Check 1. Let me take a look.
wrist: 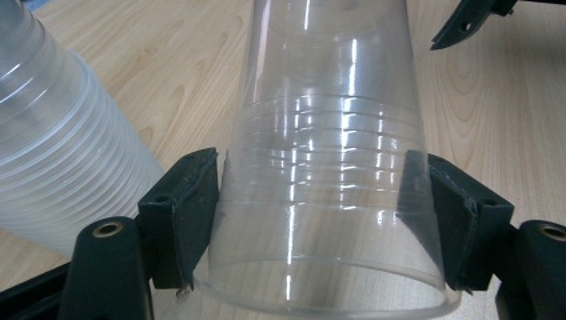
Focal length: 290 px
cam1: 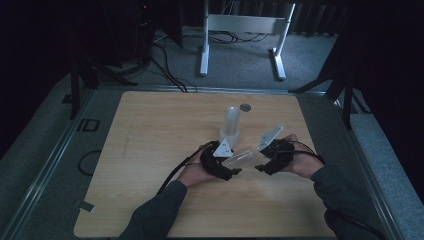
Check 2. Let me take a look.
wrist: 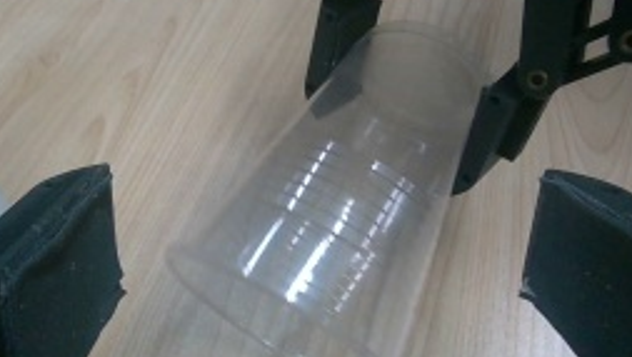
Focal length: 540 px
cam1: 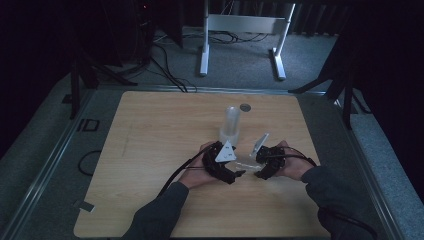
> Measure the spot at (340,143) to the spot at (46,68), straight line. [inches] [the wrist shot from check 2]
About 8.7 in
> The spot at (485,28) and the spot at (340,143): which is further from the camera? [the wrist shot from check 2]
The spot at (485,28)
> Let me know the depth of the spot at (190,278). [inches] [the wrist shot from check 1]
About 3.0 in
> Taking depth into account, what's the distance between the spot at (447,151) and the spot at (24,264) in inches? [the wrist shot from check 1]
About 10.6 in
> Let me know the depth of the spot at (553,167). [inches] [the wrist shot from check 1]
About 7.2 in
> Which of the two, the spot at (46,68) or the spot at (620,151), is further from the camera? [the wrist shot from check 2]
The spot at (46,68)
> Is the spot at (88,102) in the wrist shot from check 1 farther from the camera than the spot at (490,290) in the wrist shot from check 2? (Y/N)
N
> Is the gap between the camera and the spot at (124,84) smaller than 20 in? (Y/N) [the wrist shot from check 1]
Y
